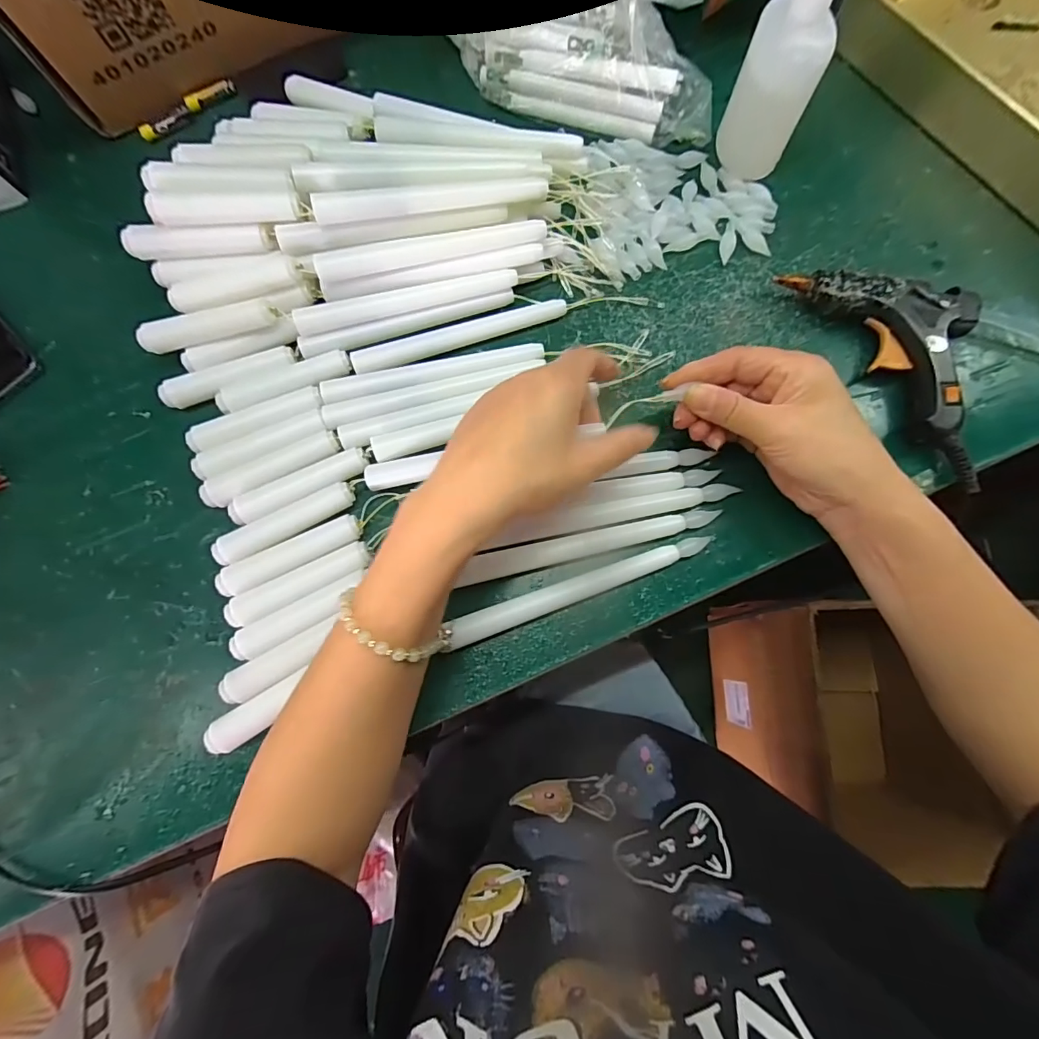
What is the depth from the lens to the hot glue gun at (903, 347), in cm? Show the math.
Edges: (777, 276), (977, 492)
Physical size across the line of sight ≈ 18.9 cm
Apparent size = √((977 − 777)² + (492 − 276)²) = 294 px
Focal length ≈ 480 px
Depth = focal length × physical size / apparent size = 480 × 18.9 / 294 = 30.9 cm
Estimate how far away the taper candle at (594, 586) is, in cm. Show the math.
Edges: (450, 637), (708, 545)
Physical size across the line of sight ≈ 16.6 cm
Apparent size = √((708 − 450)² + (637 − 545)²) = 274 px
Depth = focal length × physical size / apparent size = 480 × 16.6 / 274 = 29.1 cm
